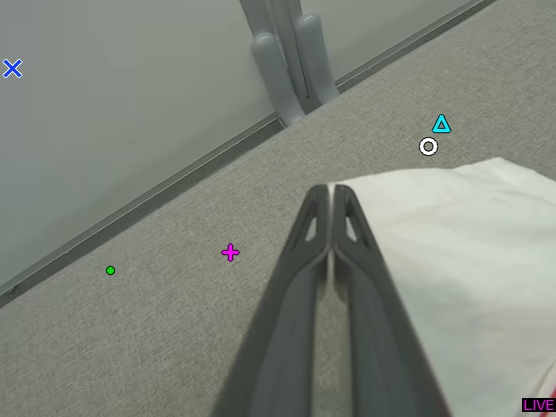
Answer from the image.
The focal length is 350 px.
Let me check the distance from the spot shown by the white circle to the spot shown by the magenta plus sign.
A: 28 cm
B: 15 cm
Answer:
B
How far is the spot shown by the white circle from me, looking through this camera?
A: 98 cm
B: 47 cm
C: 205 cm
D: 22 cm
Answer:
D
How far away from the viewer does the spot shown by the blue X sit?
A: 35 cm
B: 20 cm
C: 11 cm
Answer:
A
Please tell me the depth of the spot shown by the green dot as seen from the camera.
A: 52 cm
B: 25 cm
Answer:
B
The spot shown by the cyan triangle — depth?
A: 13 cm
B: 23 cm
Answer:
B
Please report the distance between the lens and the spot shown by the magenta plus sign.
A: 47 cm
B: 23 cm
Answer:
B
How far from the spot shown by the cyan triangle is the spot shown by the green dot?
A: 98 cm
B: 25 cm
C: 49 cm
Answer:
B
